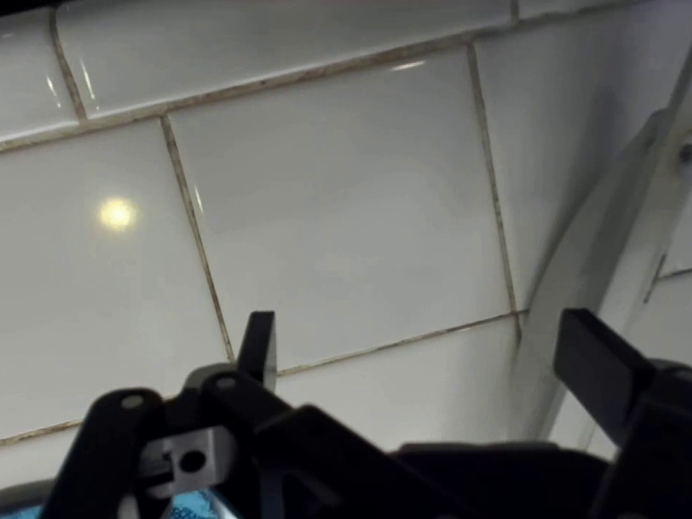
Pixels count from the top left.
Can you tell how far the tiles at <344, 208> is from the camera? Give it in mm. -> About 198 mm
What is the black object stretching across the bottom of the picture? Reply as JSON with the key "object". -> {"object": "gripper"}
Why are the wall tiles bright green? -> They aren't green; they're white.
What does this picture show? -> A black robot gripper is in front of a wall of glossy white tiles with dirty-looking grout, with a pale curved object on the right and a bit of something blue at the bottom left.
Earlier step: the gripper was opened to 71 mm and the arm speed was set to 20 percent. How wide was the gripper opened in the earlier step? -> The gripper was opened to 71 mm.
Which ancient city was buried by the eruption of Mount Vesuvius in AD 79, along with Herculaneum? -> Pompeii
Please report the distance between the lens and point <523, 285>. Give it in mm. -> About 212 mm
